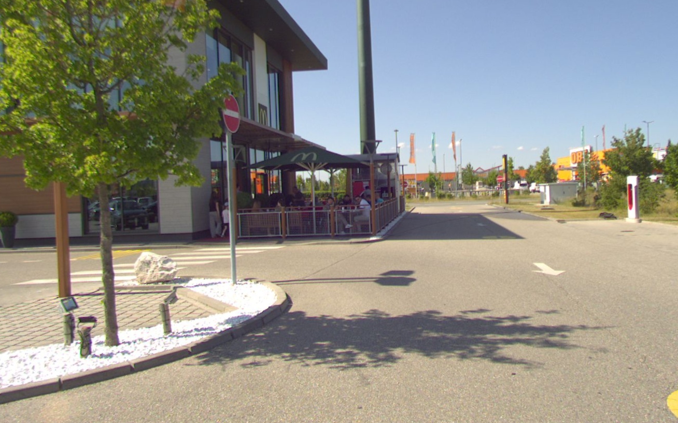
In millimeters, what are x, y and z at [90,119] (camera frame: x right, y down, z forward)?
(-2434, -887, 5225)

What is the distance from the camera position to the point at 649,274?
8346 millimetres

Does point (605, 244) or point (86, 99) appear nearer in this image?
point (86, 99)

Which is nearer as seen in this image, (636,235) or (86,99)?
(86,99)

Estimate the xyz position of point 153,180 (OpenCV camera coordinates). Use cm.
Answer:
(-184, -31, 529)

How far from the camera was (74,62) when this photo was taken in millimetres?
4835

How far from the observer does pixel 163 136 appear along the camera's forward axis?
5333 millimetres

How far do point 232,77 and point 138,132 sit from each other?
3.64 feet

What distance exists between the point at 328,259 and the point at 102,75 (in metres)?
6.79

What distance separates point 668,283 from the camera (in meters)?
7.50

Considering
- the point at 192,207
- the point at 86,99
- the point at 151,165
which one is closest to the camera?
the point at 151,165

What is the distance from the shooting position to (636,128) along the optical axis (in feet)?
124

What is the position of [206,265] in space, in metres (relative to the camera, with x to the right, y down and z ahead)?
(-2.97, 1.17, 11.91)

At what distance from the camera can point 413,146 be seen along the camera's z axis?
75.8 m

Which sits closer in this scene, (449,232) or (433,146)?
(449,232)

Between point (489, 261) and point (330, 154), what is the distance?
8109 mm

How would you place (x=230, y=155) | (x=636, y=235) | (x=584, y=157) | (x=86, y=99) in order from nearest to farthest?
(x=86, y=99) < (x=230, y=155) < (x=636, y=235) < (x=584, y=157)

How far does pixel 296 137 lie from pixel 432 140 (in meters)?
53.3

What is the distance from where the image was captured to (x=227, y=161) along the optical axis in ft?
27.0

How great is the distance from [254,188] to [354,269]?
14.1 meters

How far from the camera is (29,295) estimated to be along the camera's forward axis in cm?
913

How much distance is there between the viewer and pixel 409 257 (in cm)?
1164

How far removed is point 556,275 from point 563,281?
0.58 m
